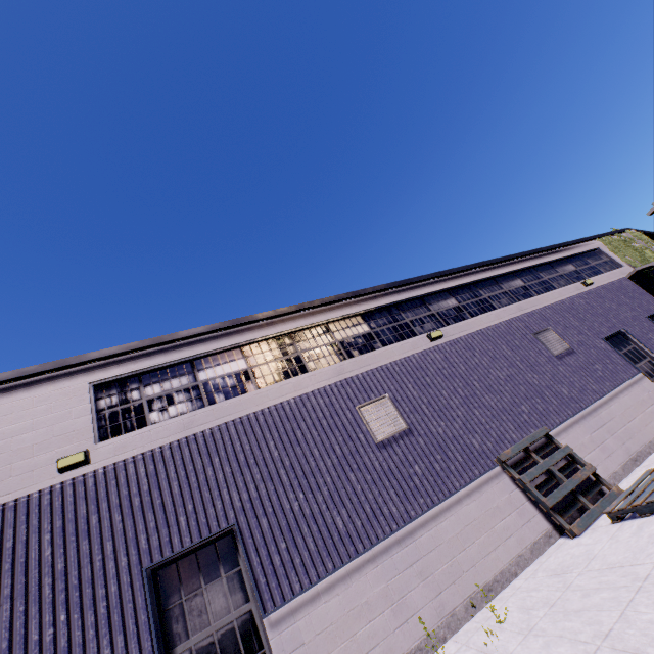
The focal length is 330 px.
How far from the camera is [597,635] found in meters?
3.73

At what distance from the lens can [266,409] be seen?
25.3ft

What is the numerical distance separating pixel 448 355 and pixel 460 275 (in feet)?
14.0

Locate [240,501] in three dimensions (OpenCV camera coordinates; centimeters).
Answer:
(-169, 341, 640)

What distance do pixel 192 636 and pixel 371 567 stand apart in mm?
3140

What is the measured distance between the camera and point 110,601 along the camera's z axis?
5168mm

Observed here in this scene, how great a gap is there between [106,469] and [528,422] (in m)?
10.1

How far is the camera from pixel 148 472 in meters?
6.40

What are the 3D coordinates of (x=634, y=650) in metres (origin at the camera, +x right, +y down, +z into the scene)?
(3.04, 3.20, 3.24)

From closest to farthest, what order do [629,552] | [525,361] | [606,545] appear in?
1. [629,552]
2. [606,545]
3. [525,361]

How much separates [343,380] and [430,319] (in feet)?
13.8

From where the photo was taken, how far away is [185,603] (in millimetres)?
5434

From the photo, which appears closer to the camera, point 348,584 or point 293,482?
point 348,584

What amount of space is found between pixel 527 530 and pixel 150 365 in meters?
9.30

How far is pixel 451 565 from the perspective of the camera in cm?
641

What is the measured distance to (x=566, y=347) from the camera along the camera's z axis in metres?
11.2

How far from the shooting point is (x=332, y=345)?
31.1 feet

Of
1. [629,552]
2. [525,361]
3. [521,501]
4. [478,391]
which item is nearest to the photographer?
[629,552]

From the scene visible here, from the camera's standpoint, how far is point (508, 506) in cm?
736

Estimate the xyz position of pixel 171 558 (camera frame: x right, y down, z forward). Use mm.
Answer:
(-2710, 4026, 5688)

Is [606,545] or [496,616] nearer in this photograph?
[496,616]

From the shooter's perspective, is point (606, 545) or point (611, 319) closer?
point (606, 545)

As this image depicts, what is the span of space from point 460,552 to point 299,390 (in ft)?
15.6
